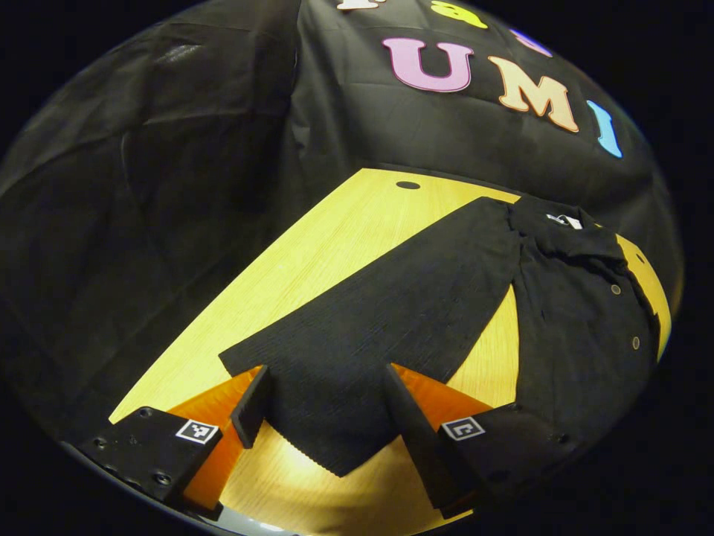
which is nearer, the yellow wooden table near <326, 246> or point <260, 100> -> The yellow wooden table near <326, 246>
Is point <419, 222> farther from the camera than point <446, 263>? -> Yep
Where along the depth axis is point <360, 173>, counting from the camera in millimeters? -> 553 millimetres
